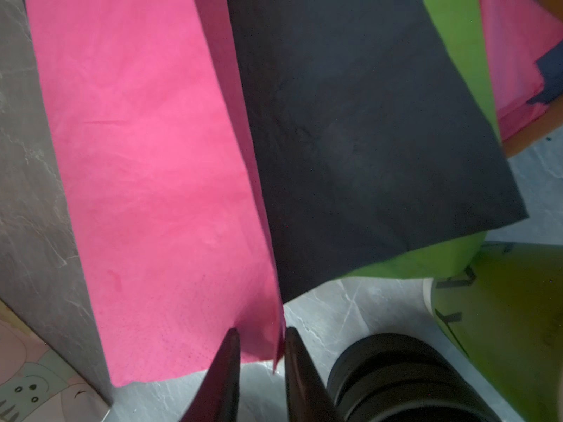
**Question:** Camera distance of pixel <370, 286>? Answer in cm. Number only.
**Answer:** 17

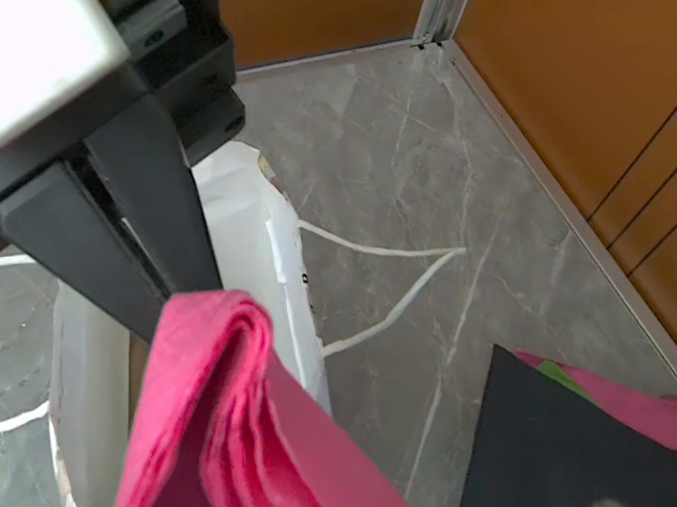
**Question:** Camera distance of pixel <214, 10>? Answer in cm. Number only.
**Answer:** 17

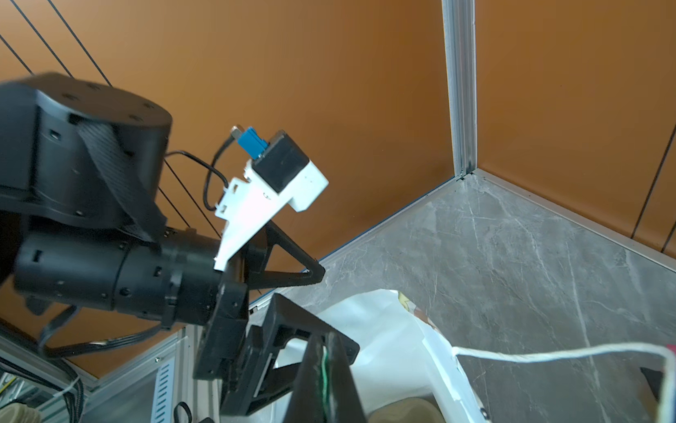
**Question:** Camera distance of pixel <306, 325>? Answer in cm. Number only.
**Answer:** 16

